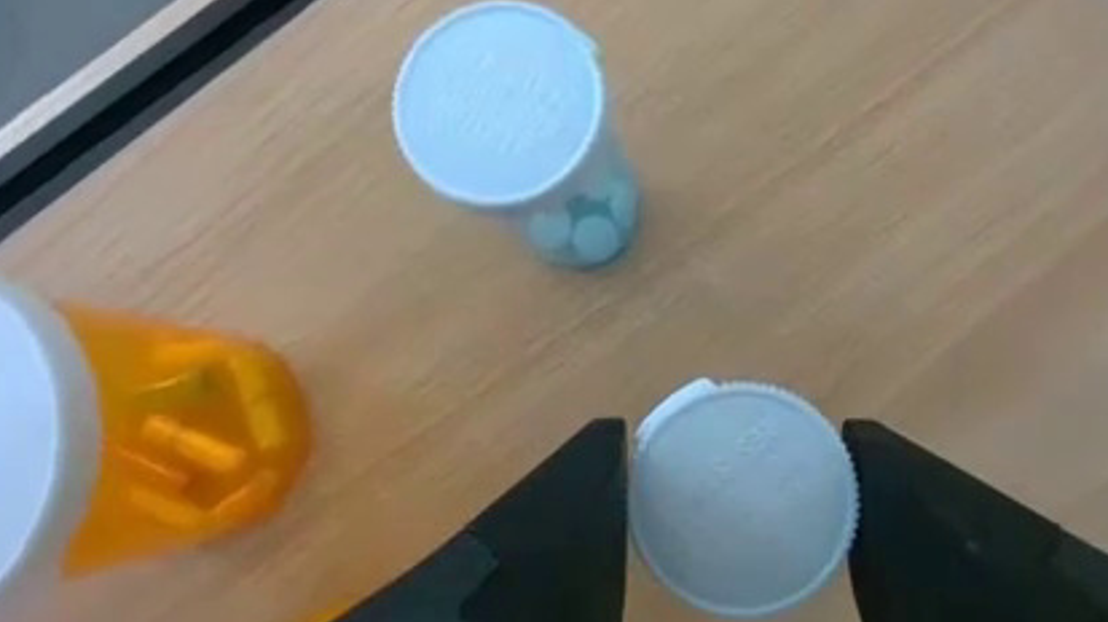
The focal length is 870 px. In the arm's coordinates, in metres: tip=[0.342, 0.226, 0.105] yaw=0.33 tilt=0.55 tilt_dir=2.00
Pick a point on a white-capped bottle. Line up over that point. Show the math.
White-capped bottle: pixel (736, 497)
Going straight down, the gripper lands at: (737, 457)
Offset right in the picture ≈ -0.001 m
Offset up in the picture ≈ -0.005 m
Picture right, in the arm's axes = (cos(yaw), sin(yaw)) = (cos(0.33), sin(0.33)) = (0.946, 0.324)
Picture up, in the arm's axes = (-sin(yaw), cos(yaw)) = (-0.324, 0.946)
Move = offset right × picture right + offset up × picture up = -0.001 × (0.946, 0.324) + (-0.005) × (-0.324, 0.946) = (0.001, -0.005) m
New position = tip + move = (0.342, 0.226) + (0.001, -0.005) = (0.343, 0.221) m
Length of the move = √(0.001² + (-0.005)²) = 0.005 m
Lined up before moving (within 0.02 m)? 0.005 < 0.02, so yes
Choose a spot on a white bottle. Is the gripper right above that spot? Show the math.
White bottle: pixel (505, 119)
Going straight down, the gripper lands at: (737, 457)
Offset right in the picture ≈ -0.027 m
Offset up in the picture ≈ 0.039 m
Picture right, in the arm's axes = (cos(yaw), sin(yaw)) = (cos(0.33), sin(0.33)) = (0.946, 0.324)
Picture up, in the arm's axes = (-sin(yaw), cos(yaw)) = (-0.324, 0.946)
Move = offset right × picture right + offset up × picture up = -0.027 × (0.946, 0.324) + 0.039 × (-0.324, 0.946) = (-0.038, 0.028) m
New position = tip + move = (0.342, 0.226) + (-0.038, 0.028) = (0.304, 0.254) m
Length of the move = √((-0.038)² + 0.028²) = 0.047 m
Lined up (within 0.02 m)? 0.047 ≥ 0.02, so no
